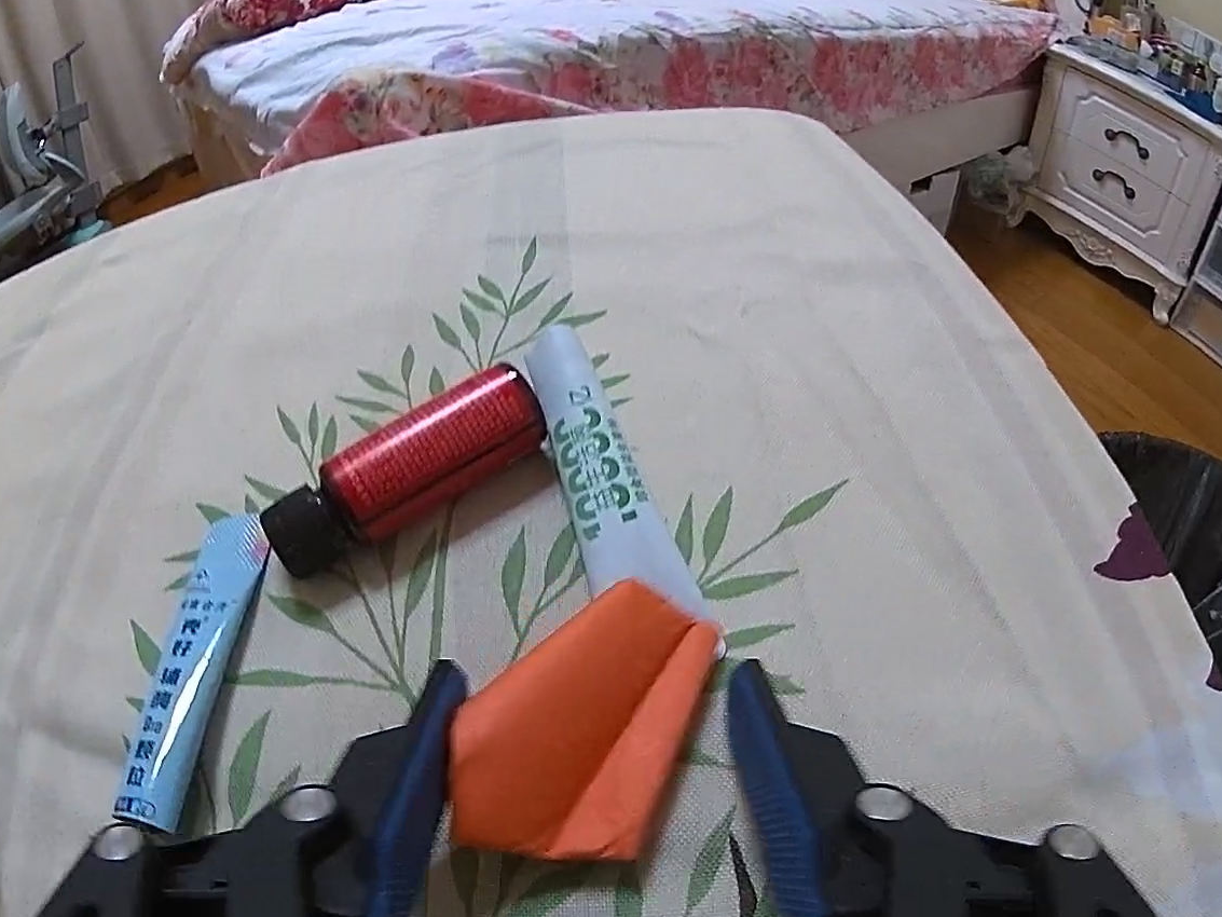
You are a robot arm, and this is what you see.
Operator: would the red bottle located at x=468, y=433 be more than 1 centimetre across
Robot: Yes.
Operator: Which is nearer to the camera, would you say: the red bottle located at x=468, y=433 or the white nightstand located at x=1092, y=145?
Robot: Should be the red bottle.
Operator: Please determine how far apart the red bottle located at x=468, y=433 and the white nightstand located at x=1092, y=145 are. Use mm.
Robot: Close to 1778 millimetres.
